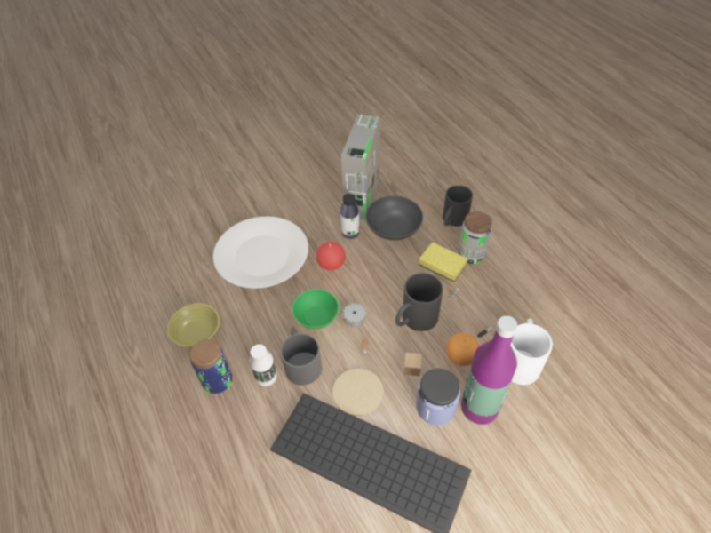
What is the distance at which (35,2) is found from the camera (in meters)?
2.275

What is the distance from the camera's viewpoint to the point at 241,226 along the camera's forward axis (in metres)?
1.438

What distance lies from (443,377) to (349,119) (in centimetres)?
96.1

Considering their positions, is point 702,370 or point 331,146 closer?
point 702,370

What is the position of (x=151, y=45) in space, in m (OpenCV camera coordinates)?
(-0.738, -0.799, 2.041)

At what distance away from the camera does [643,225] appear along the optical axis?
1.432 m

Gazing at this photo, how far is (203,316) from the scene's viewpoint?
1.276 meters

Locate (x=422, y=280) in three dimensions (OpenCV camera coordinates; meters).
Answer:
(0.147, 0.030, 1.233)

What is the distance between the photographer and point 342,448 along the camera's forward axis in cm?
106.8

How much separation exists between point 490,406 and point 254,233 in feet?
2.383

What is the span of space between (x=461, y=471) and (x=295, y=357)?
0.409m

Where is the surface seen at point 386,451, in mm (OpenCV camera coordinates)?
(58, 348, 1062)

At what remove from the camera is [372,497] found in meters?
1.012

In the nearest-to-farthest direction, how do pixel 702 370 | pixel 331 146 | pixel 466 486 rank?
pixel 466 486 < pixel 702 370 < pixel 331 146

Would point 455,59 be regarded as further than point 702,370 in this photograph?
Yes

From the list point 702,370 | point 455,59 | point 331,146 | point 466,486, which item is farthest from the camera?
point 455,59

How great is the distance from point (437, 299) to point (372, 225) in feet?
1.111

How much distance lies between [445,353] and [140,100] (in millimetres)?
1299

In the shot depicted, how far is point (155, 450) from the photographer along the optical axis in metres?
1.091

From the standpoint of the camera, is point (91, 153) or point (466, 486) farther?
point (91, 153)

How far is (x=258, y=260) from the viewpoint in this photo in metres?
1.382

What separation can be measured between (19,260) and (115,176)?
0.346 meters

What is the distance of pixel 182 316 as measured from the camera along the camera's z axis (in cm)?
126.8
